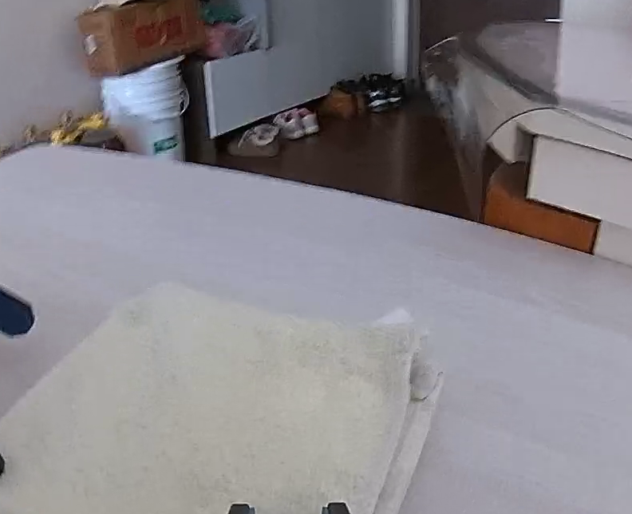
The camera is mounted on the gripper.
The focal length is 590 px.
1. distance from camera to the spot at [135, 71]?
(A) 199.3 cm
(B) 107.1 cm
A
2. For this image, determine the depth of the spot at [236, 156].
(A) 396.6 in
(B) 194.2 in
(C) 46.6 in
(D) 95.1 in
D
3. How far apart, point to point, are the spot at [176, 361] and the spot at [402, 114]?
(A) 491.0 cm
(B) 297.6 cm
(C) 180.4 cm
B
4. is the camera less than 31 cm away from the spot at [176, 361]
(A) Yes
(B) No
A
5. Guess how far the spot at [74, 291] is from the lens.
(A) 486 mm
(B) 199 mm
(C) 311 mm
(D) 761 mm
C
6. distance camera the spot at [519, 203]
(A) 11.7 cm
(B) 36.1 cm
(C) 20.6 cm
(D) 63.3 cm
B
